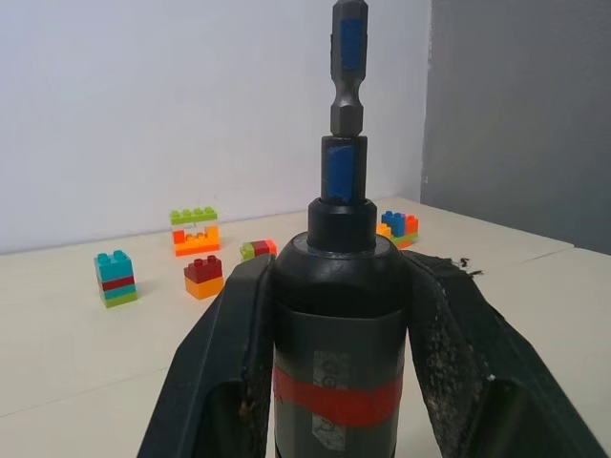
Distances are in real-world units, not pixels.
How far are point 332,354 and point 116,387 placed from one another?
236 mm

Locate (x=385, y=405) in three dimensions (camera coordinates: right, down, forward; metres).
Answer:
(0.020, 0.041, 0.089)

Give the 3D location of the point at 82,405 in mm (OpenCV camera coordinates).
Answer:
(-144, 112, 243)

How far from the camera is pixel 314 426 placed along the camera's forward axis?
0.290ft

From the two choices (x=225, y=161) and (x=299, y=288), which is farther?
(x=225, y=161)

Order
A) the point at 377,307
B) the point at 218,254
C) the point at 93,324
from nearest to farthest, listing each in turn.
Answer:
the point at 377,307 → the point at 93,324 → the point at 218,254

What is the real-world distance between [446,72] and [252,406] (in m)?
0.845

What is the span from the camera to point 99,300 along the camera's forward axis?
0.387 metres

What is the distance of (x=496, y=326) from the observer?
65 millimetres

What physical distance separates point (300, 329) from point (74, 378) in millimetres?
260

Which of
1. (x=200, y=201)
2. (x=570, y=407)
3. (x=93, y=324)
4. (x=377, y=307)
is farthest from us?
(x=200, y=201)

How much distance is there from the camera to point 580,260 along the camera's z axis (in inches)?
18.31

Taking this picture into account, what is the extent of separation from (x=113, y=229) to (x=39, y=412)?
1.272 feet

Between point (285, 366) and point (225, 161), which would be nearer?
point (285, 366)

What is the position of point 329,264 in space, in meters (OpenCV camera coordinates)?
(0.006, 0.007, 0.083)

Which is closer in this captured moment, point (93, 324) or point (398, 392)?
point (398, 392)

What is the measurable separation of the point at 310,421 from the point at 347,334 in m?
0.025

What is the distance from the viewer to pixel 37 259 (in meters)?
0.502

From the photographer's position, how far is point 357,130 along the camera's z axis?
83 millimetres

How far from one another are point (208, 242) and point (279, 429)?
1.471 feet

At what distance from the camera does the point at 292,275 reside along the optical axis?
0.086 m

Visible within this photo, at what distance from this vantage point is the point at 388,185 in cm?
82.9

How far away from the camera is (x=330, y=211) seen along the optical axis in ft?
0.280
